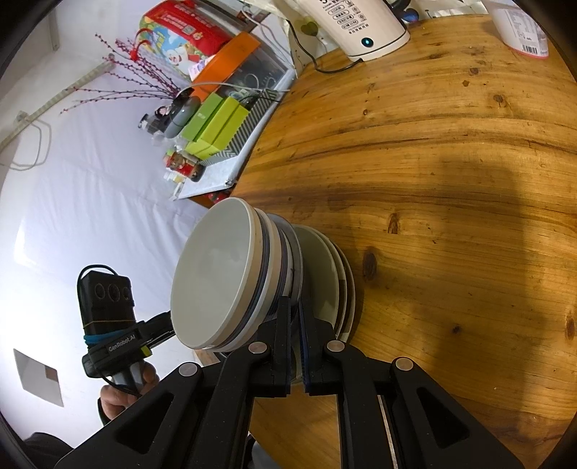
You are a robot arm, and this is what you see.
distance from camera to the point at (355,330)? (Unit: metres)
0.157 m
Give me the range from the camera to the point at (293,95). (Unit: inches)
16.9 in
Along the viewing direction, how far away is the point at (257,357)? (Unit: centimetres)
7.3 cm
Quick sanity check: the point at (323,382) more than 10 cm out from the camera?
no
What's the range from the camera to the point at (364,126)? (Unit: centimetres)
23.0 cm
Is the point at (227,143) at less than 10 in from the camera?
no
